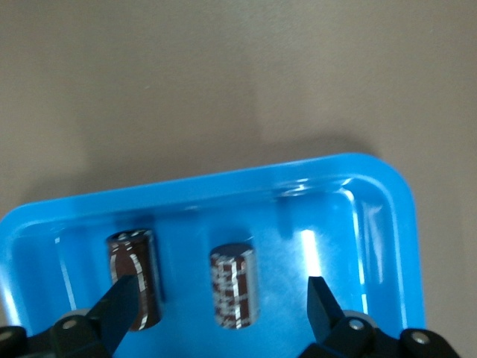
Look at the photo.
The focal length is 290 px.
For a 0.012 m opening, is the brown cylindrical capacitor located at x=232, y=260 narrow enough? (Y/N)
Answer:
N
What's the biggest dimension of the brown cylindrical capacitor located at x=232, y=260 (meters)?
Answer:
~0.053 m
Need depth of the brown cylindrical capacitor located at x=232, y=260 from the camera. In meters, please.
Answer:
~0.173 m
